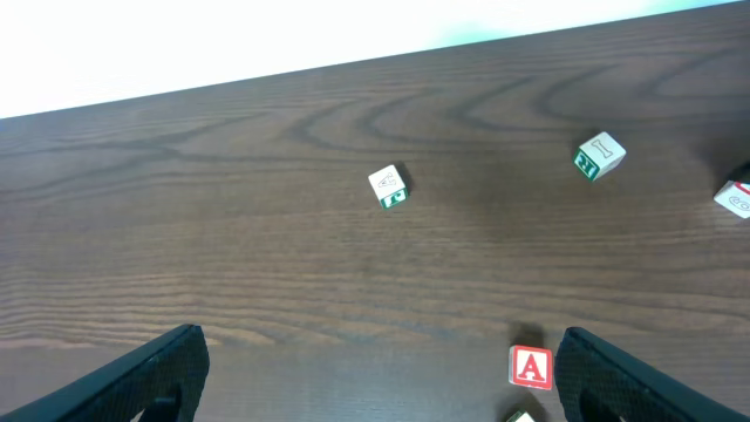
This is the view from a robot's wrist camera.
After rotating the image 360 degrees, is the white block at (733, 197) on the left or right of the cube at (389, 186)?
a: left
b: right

b

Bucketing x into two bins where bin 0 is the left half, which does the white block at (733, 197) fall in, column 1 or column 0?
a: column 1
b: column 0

a

